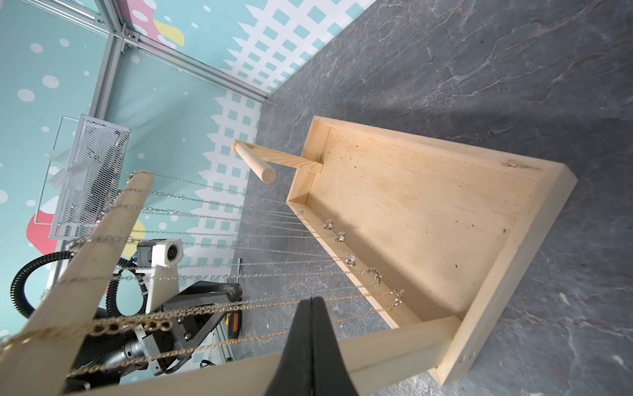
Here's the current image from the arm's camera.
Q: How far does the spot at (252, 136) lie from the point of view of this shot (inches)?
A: 32.3 inches
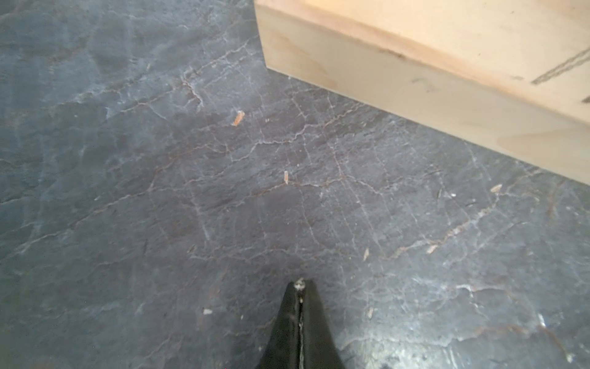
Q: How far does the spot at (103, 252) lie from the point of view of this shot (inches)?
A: 3.9 inches
